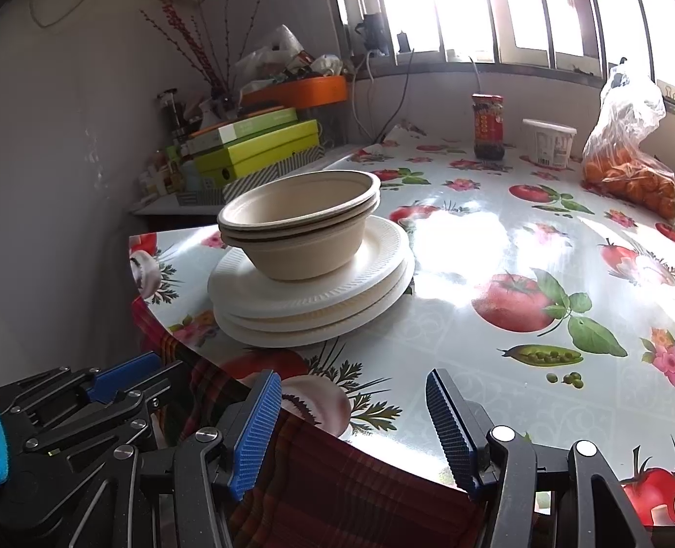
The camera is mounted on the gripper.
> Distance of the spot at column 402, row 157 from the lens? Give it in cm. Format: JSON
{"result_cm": 59.9}
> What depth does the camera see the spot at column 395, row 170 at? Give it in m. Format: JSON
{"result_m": 0.505}
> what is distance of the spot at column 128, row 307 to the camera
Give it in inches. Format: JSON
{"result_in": 37.8}
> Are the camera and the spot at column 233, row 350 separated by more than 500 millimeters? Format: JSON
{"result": false}
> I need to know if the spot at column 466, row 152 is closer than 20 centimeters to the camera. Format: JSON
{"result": false}
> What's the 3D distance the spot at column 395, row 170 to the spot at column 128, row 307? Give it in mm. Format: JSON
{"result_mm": 1069}
